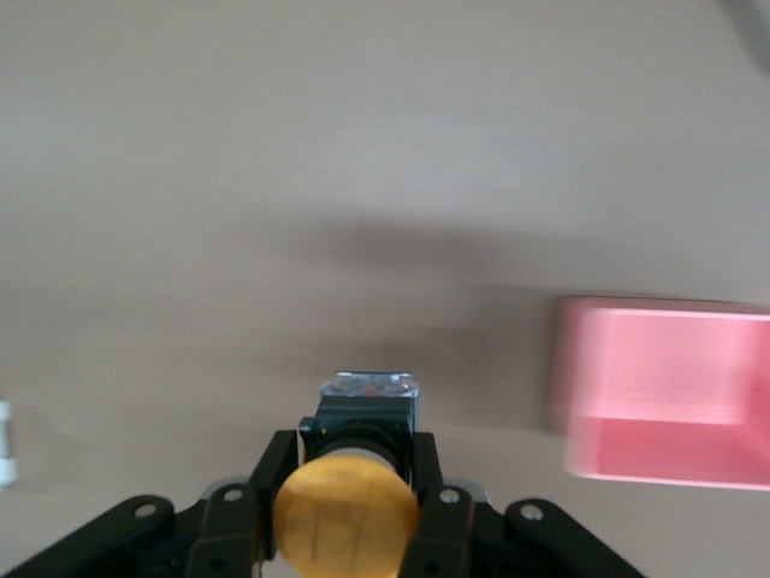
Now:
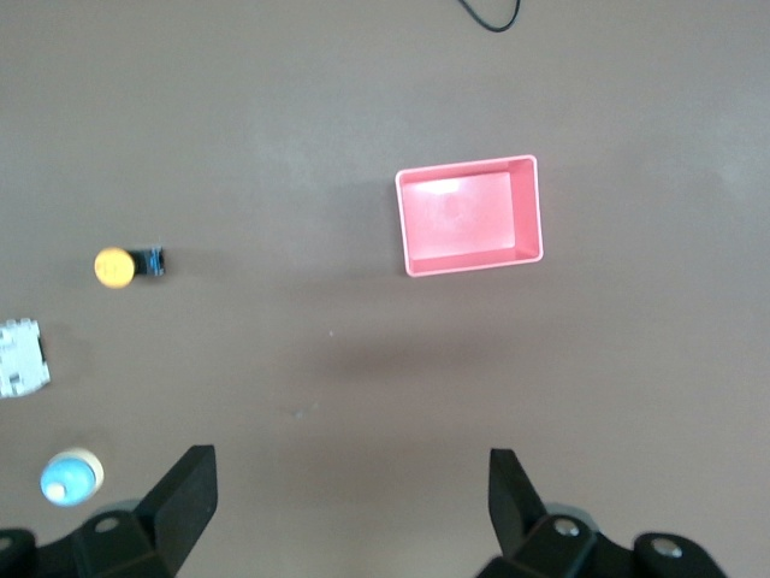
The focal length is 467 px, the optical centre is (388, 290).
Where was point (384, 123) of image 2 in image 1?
[565, 204]
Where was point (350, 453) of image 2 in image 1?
out of view
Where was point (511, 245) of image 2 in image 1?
[723, 421]
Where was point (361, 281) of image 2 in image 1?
[478, 434]
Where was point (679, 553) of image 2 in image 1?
on the gripper
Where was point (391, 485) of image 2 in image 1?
out of view
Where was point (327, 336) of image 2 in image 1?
hidden
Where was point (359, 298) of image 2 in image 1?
[469, 457]
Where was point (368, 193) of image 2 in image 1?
[517, 308]
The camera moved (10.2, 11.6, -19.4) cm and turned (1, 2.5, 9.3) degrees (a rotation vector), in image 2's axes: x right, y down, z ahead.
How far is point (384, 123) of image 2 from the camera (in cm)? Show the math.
Match in image 1: (565, 204)
Lens distortion: small
Without the rotation = (565, 204) rotated by (-1, -2.5, -9.3) degrees = (526, 188)
Disparity in x = 526 - 384 = 142 px
Pixels from centre = 526 - 388 = 138 px
Depth = (focal length * move right - pixels from centre * move ahead) / disparity = (467 * 10.2 - 138 * (-19.4)) / 142 = (4763.4 - (-2677.2)) / 142 = 7440.6 / 142 = 52.4 cm
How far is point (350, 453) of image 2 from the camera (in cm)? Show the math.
Match in image 1: out of view, so can't triangulate
Estimated depth ~ 58.4 cm
